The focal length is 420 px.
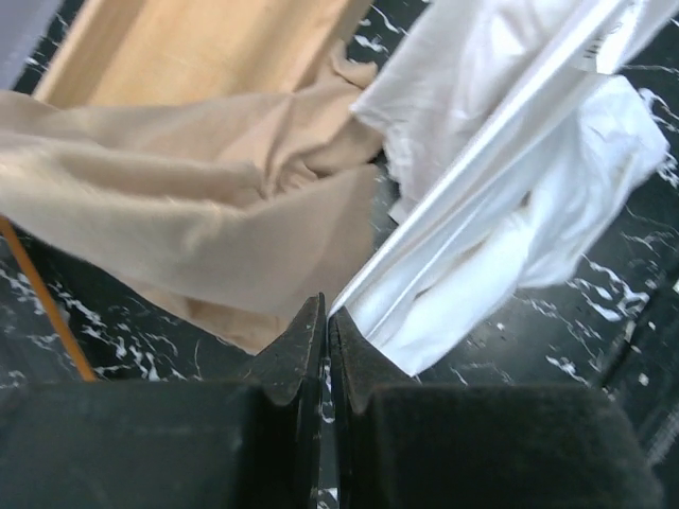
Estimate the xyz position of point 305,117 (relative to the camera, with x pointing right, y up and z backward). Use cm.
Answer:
(-2.3, 12.2, -36.2)

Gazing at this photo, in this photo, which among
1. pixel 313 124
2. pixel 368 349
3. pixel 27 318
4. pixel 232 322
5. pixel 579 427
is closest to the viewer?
pixel 579 427

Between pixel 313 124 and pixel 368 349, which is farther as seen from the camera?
pixel 313 124

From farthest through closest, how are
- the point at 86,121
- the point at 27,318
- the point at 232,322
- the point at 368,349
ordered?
the point at 27,318, the point at 232,322, the point at 86,121, the point at 368,349

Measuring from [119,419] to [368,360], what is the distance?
64 millimetres

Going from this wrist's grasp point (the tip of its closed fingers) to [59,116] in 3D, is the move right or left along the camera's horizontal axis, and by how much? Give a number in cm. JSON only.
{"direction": "left", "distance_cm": 20.4}

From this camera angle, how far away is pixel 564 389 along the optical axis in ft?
0.110

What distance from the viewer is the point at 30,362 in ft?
1.529

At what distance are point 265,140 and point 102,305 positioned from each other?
0.921 ft

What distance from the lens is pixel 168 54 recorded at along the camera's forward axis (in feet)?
1.477

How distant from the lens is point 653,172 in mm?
388

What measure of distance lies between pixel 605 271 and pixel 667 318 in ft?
0.231

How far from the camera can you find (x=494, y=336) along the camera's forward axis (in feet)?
1.322

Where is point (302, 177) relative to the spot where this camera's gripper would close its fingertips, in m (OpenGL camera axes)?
(-0.023, 0.088, -0.210)

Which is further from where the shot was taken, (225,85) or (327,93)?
(225,85)

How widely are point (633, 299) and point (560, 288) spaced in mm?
67

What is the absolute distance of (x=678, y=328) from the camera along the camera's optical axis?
384 mm

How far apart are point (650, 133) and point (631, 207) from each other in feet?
0.223

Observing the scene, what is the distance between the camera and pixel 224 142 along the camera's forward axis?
0.335m

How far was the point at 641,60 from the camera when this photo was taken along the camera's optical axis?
39.2cm

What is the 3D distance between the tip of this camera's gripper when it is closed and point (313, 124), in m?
0.256

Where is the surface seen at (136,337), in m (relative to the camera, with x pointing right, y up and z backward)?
(-0.213, -0.088, -0.451)

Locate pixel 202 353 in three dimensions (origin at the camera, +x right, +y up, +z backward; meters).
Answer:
(-0.138, -0.102, -0.441)

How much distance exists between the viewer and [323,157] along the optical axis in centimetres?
37.1

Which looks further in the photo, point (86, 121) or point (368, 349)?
point (86, 121)

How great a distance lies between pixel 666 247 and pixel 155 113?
472 mm

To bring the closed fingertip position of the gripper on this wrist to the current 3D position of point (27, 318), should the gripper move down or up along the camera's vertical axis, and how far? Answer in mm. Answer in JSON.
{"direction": "down", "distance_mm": 51}
